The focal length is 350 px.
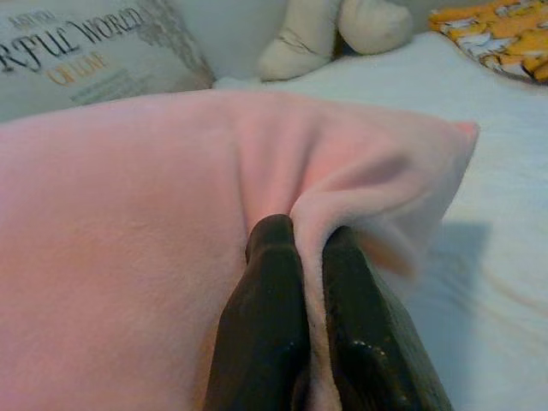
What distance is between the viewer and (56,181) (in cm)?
9.9

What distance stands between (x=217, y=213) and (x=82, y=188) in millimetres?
38

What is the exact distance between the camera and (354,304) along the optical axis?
6.1 centimetres

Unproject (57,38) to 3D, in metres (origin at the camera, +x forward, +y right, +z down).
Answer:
(0.758, -0.456, -0.351)

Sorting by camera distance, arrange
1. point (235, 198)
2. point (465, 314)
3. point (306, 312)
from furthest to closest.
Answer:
1. point (465, 314)
2. point (235, 198)
3. point (306, 312)

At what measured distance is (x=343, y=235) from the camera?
0.264ft

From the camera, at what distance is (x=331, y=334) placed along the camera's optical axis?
6.0 centimetres

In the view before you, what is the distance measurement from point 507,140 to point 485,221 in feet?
0.618

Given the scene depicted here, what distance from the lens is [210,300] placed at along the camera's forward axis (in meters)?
0.084

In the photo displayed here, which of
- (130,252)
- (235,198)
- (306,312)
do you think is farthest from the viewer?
(235,198)

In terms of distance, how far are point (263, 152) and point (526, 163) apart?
45.0 cm

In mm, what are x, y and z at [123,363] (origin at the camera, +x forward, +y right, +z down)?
(71, -30, 33)

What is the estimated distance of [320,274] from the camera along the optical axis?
0.230ft

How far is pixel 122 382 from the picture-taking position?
2.76 inches

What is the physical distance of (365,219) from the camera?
0.305 ft

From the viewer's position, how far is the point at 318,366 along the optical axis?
2.45 inches

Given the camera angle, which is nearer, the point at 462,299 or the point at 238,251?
the point at 238,251

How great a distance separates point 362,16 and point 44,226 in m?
1.108

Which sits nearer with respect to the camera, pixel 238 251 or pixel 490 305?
pixel 238 251

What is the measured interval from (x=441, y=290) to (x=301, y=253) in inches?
11.61

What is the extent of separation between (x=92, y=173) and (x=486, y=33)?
1.025m

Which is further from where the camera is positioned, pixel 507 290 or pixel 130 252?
pixel 507 290

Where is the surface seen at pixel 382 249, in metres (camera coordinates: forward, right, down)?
(0.103, 0.033, 0.014)
